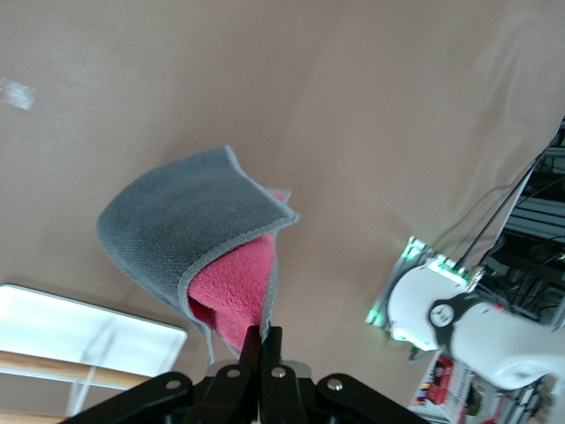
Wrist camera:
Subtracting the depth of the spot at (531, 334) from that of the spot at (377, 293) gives 7 inches.
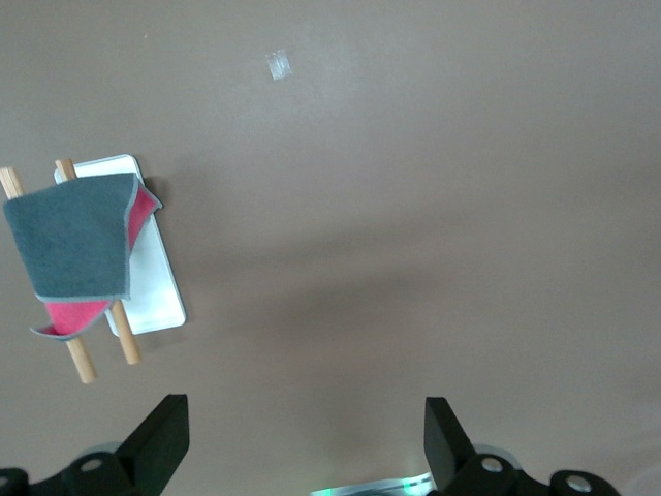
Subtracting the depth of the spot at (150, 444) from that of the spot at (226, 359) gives 18 inches.
